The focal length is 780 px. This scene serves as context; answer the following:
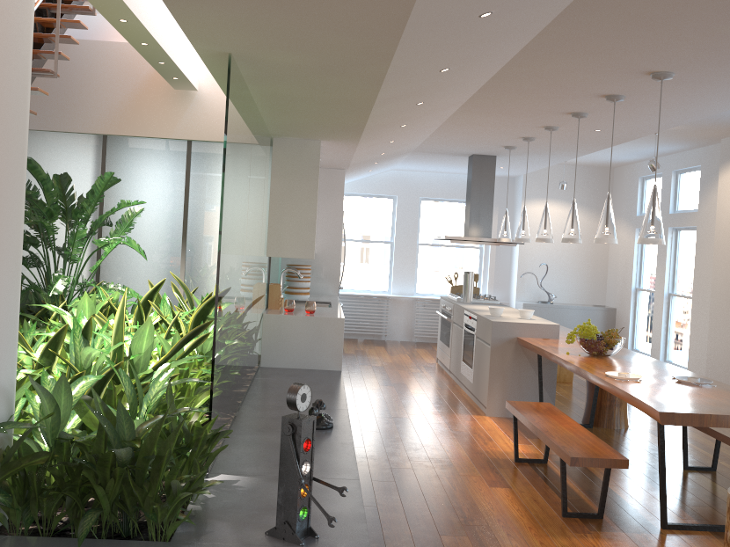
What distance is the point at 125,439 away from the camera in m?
2.86

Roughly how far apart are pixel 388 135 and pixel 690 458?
3428 millimetres

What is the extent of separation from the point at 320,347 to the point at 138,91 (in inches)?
110

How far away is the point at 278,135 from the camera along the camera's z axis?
20.6ft

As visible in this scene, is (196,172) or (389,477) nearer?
(389,477)

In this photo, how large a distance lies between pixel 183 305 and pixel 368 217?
17.4 feet

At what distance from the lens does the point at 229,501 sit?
10.5ft

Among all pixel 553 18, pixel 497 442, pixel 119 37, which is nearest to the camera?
pixel 553 18

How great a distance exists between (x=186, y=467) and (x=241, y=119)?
1.81 m

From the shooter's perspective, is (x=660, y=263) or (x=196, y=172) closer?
(x=196, y=172)

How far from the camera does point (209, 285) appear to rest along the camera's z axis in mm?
7063

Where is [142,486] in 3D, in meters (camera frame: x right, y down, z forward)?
(-0.78, 0.75, 2.76)

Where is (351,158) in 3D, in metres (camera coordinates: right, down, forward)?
(-0.14, -1.14, 7.72)

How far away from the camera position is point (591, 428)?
6584 mm

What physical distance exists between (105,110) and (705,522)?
5625mm

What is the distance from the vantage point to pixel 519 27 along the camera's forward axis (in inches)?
139

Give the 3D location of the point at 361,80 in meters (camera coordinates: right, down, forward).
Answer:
(-0.02, -0.97, 3.91)

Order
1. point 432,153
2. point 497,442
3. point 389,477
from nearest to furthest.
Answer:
point 389,477 → point 497,442 → point 432,153

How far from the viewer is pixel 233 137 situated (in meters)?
3.73

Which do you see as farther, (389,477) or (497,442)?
(497,442)

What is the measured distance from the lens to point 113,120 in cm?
686

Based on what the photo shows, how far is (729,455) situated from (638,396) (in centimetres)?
222

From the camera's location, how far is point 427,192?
11580 millimetres
